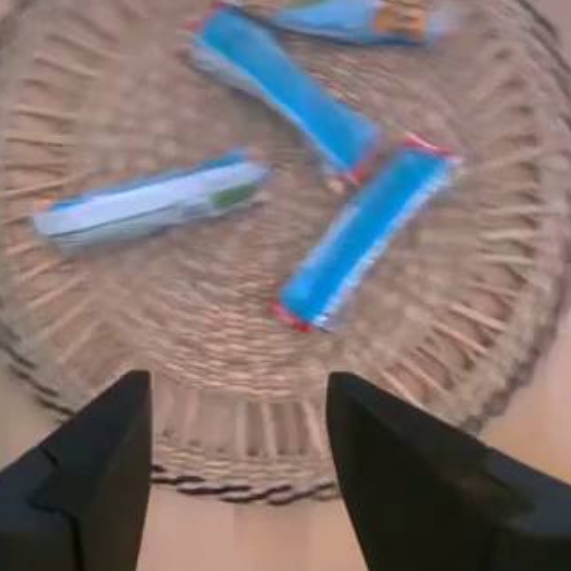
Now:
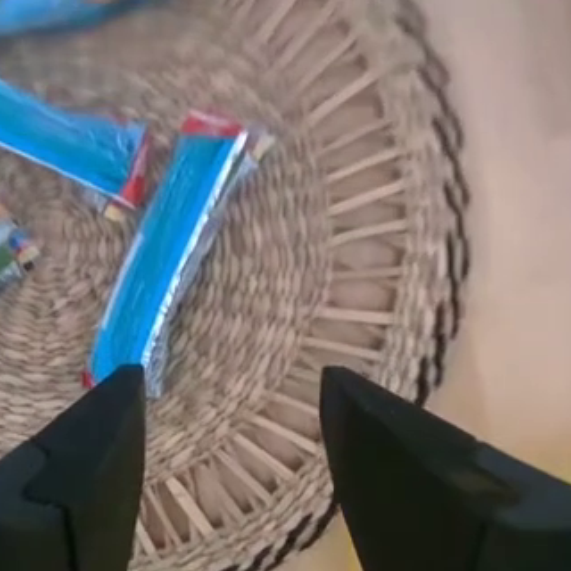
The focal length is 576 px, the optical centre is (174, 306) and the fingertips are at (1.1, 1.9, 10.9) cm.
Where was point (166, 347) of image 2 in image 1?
[342, 298]
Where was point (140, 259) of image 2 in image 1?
[351, 225]
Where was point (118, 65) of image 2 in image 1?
[365, 82]
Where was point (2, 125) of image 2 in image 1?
[286, 95]
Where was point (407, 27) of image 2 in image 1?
out of view
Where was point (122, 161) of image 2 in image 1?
[359, 150]
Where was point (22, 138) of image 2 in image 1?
[297, 109]
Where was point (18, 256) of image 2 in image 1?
[255, 195]
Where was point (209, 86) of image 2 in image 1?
[424, 119]
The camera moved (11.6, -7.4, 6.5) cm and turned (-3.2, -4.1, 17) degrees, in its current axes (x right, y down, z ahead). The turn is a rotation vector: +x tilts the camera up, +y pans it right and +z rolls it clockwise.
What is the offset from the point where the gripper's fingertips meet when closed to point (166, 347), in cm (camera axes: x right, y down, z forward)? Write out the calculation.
Same point in image 1: (342, 298)
Lens distortion: small
Corrected for the turn = (342, 298) rotated by (3.2, 4.1, -17) degrees = (373, 209)
Parallax in x = 373 - 166 = 207 px
Pixels from centre = 373 - 174 = 199 px
Depth = (focal length * move right - pixels from centre * move ahead) / parallax = (576 * 11.6 - 199 * 6.5) / 207 = (6681.6 - 1293.5) / 207 = 5388.1 / 207 = 26.0 cm
Right of the camera = (x - centre x) * depth / focal length = (166 - 174) * 26.0 / 576 = -0.4 cm
Down from the camera = (y - centre y) * depth / focal length = (347 - 306) * 26.0 / 576 = 1.9 cm
From the fingertips = (right, down, depth) - fingertips = (-0.4, 1.9, 26.0) - (1.1, 1.9, 10.9) = (-1.5, 0.0, 15.1) cm
Between the fingers? no
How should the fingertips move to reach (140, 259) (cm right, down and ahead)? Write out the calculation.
Same point in image 1: (351, 225)
Lens distortion: small
Corrected for the turn = (351, 225) rotated by (3.2, 4.1, -17) degrees = (361, 134)
Parallax in x = 361 - 140 = 221 px
Pixels from centre = 361 - 174 = 187 px
Depth = (focal length * move right - pixels from centre * move ahead) / parallax = (576 * 11.6 - 187 * 6.5) / 221 = (6681.6 - 1215.5) / 221 = 5466.1 / 221 = 24.7 cm
Right of the camera = (x - centre x) * depth / focal length = (140 - 174) * 24.7 / 576 = -1.5 cm
Down from the camera = (y - centre y) * depth / focal length = (259 - 306) * 24.7 / 576 = -2.0 cm
From the fingertips = (right, down, depth) - fingertips = (-1.5, -2.0, 24.7) - (1.1, 1.9, 10.9) = (-2.6, -3.9, 13.8) cm
Between the fingers? no
